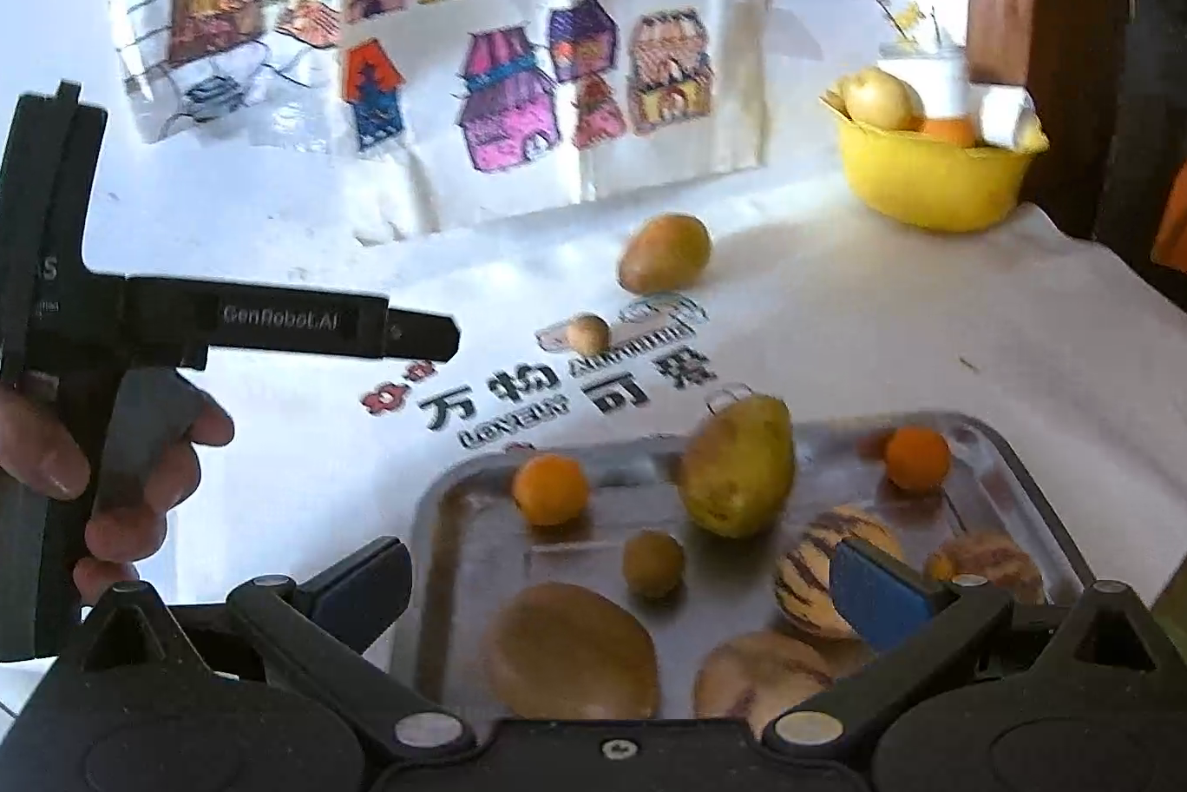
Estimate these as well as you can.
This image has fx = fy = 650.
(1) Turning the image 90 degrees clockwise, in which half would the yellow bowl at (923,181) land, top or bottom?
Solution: Bottom.
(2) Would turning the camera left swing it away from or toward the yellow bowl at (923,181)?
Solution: Away from.
